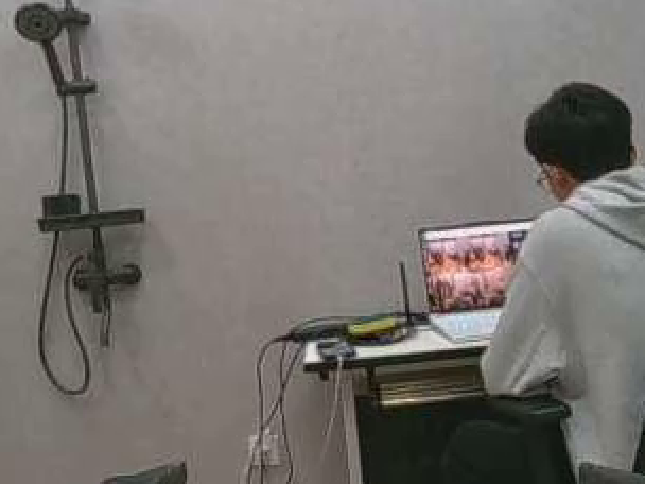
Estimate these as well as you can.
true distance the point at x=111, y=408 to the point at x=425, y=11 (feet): 4.7
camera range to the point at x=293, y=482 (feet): 7.8
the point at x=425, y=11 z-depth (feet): 7.6
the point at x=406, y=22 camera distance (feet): 7.6
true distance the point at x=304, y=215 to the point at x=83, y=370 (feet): 2.5
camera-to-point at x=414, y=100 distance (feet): 7.7
